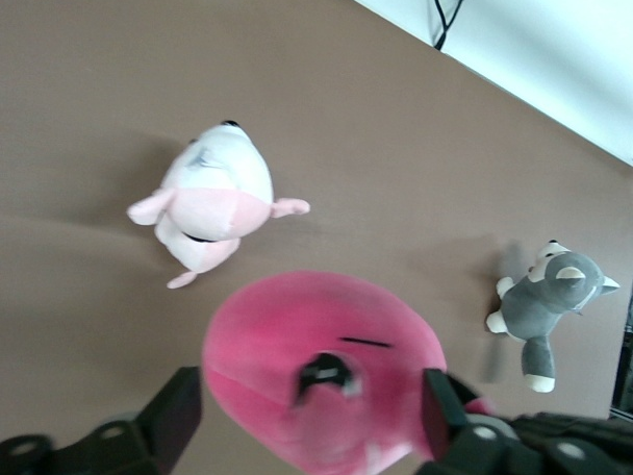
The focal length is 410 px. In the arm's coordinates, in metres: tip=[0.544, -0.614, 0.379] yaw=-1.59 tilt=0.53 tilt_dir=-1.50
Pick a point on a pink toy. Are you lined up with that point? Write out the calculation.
Pink toy: pixel (312, 331)
Going straight down, the gripper lands at: (311, 394)
Offset right in the image ≈ 0.005 m
Offset up in the image ≈ 0.024 m
Image right, in the arm's axes = (cos(yaw), sin(yaw)) = (cos(-1.59), sin(-1.59)) = (-0.019, -1.000)
Image up, in the arm's axes = (-sin(yaw), cos(yaw)) = (1.000, -0.019)
Move = offset right × image right + offset up × image up = 0.005 × (-0.019, -1.000) + 0.024 × (1.000, -0.019) = (0.024, -0.005) m
New position = tip + move = (0.544, -0.614) + (0.024, -0.005) = (0.568, -0.619) m
Length of the move = √(0.024² + (-0.005)²) = 0.025 m
Lined up (within 0.02 m)? 0.025 ≥ 0.02, so no
